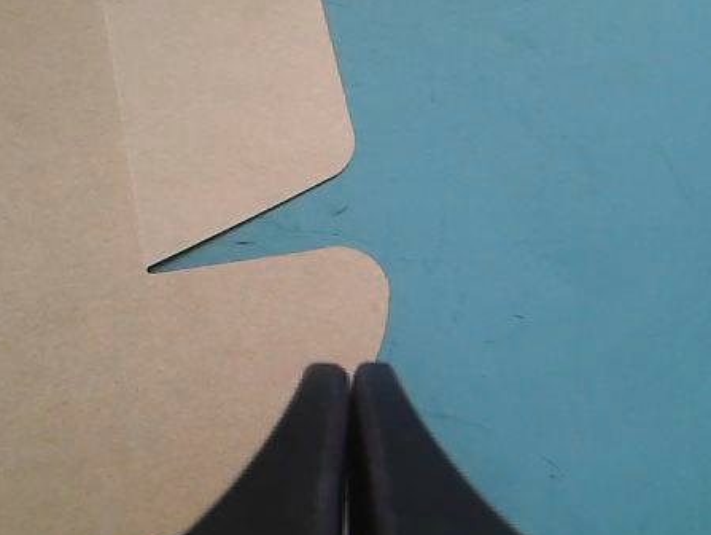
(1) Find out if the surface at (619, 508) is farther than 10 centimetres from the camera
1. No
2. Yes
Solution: 2
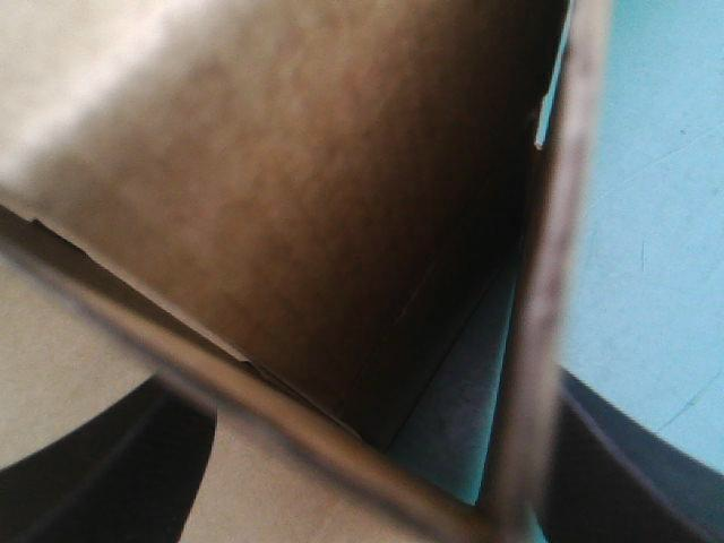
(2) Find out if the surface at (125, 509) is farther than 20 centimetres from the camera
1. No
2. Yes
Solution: 1
